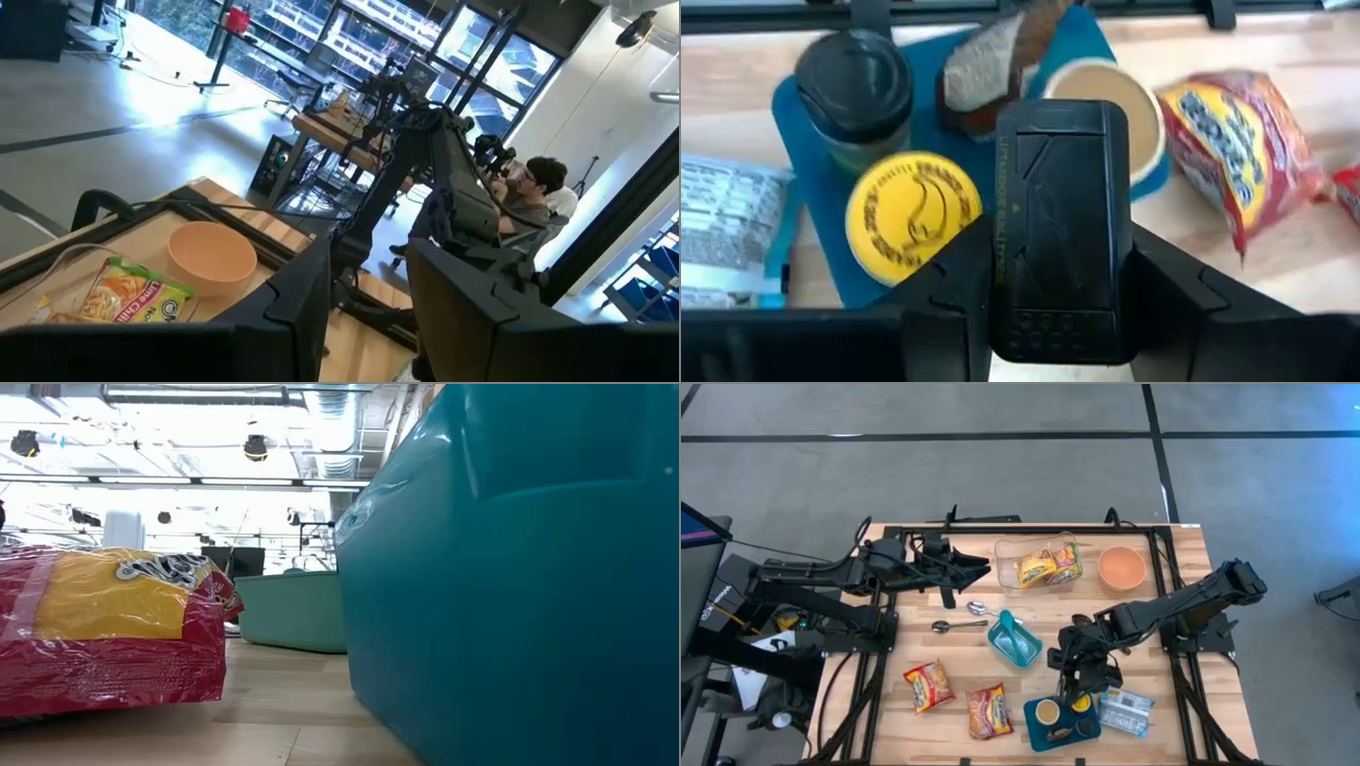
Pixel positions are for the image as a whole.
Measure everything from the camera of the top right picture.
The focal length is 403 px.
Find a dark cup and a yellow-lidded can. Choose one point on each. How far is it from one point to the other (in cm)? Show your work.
Dark cup: pixel (853, 86), depth ≈ 15.3 cm
Yellow-lidded can: pixel (915, 216), depth ≈ 14.2 cm
Offset in the image plane ≈ 5.5 cm
Depth offset = 15.3 - 14.2 = 1.1 cm
Distance = √(offset in the image plane² + depth offset²) = √(5.5² + 1.1²) = 5.6 cm
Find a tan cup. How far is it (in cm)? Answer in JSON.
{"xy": [1144, 132], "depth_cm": 17.6}
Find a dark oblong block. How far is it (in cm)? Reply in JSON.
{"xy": [1059, 222], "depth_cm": 8.3}
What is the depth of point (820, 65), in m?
0.152
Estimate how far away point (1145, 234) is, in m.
0.088
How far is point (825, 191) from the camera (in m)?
0.177
